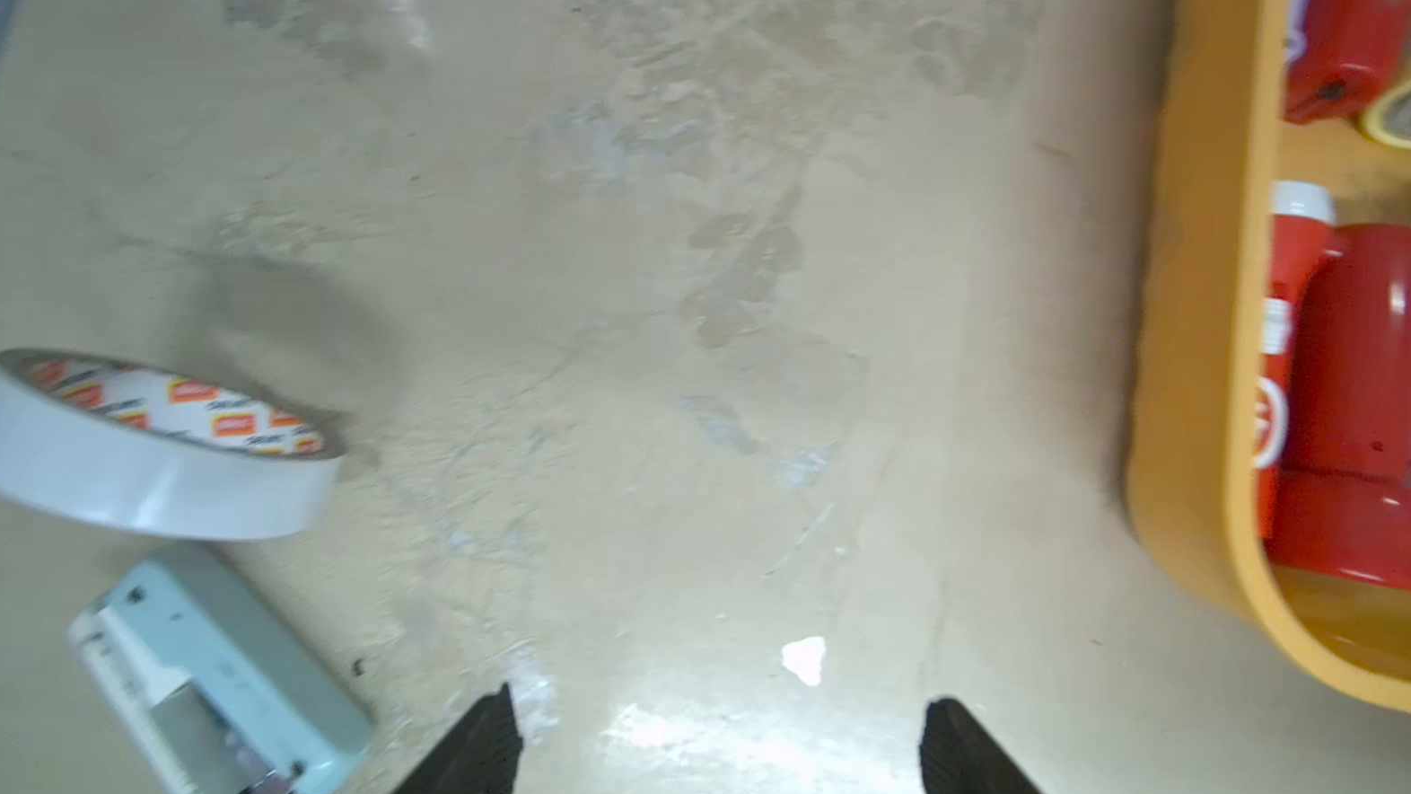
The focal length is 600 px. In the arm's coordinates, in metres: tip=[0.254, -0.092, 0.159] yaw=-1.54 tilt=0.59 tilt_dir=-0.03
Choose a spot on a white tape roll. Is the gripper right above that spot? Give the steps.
White tape roll: at (96, 440)
Going straight down, the gripper lands at: (711, 577)
Error right in the image ≈ -0.163 m
Error up in the image ≈ 0.046 m
Image right, in the arm's axes = (cos(yaw), sin(yaw)) = (cos(-1.54), sin(-1.54)) = (0.031, -1.000)
Image up, in the arm's axes = (-sin(yaw), cos(yaw)) = (1.000, 0.031)
Move = error right · image right + error up · image up = -0.163 · (0.031, -1.000) + 0.046 · (1.000, 0.031) = (0.041, 0.164) m
Target = tip + move = (0.254, -0.092) + (0.041, 0.164) = (0.295, 0.072) m
Distance to move = √(0.041² + 0.164²) = 0.169 m
Lined up (within 0.02 m)? 0.169 ≥ 0.02, so no
